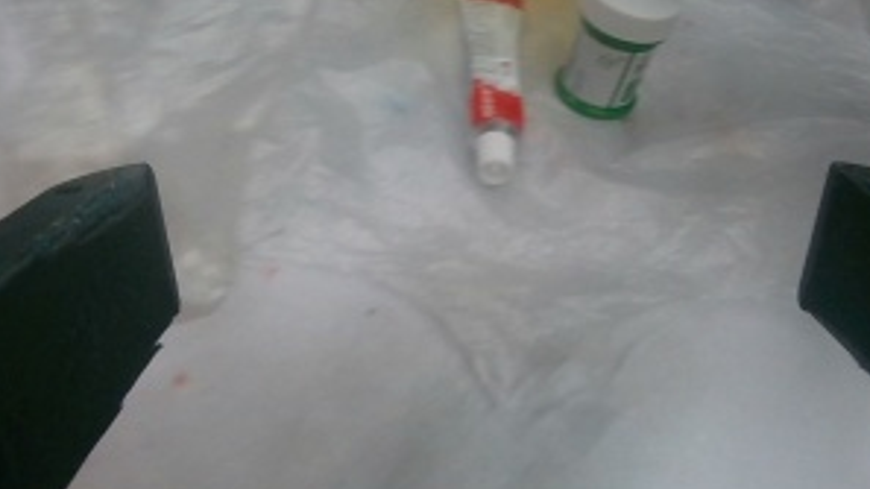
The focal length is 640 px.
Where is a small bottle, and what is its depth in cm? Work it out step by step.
Position in the image: (631, 7)
Edges: (580, 21), (649, 54)
Span in the image = √((649 − 580)² + (54 − 21)²) = 76 px
Physical span ≈ 3.0 cm
Depth = focal length × physical span ÷ span in the image = 640 × 3.0 ÷ 76 = 25.3 cm
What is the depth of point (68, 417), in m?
0.064
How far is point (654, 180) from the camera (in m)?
0.261
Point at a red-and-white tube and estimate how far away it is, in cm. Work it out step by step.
Position in the image: (493, 10)
Edges: (473, 87), (519, 87)
Span in the image = 519 − 473 = 46 px
Physical span ≈ 2.0 cm
Depth = focal length × physical span ÷ span in the image = 640 × 2.0 ÷ 46 = 27.8 cm
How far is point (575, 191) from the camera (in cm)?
25.1
